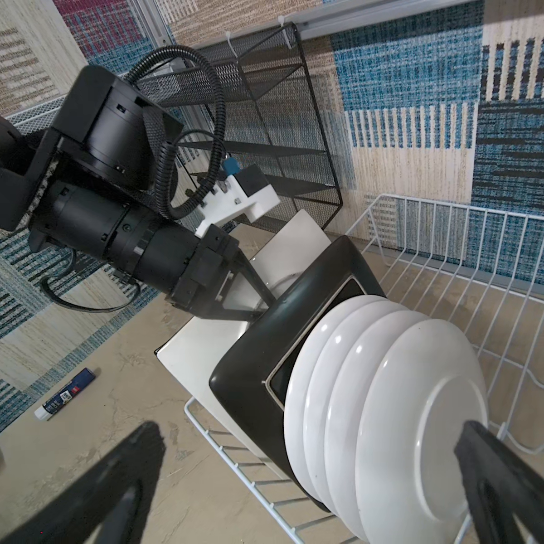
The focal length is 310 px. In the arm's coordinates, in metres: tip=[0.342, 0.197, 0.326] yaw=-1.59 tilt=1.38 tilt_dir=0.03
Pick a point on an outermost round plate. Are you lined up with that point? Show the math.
Outermost round plate: at (412, 415)
Where the gripper would land if it went straight down: below the picture
Error right in the picture: about 0.044 m
Error up in the picture: about 0.079 m
Picture right, in the arm's axes = (cos(yaw), sin(yaw)) = (cos(-1.59), sin(-1.59)) = (-0.019, -1.000)
Picture up, in the arm's axes = (-sin(yaw), cos(yaw)) = (1.000, -0.019)
Move = error right * picture right + error up * picture up = 0.044 * (-0.019, -1.000) + 0.079 * (1.000, -0.019) = (0.078, -0.046) m
New position = tip + move = (0.342, 0.197) + (0.078, -0.046) = (0.420, 0.151) m
Distance to move = sqrt(0.078^2 + (-0.046)^2) = 0.091 m
Lined up (within 0.02 m)? 0.091 >= 0.02, so no
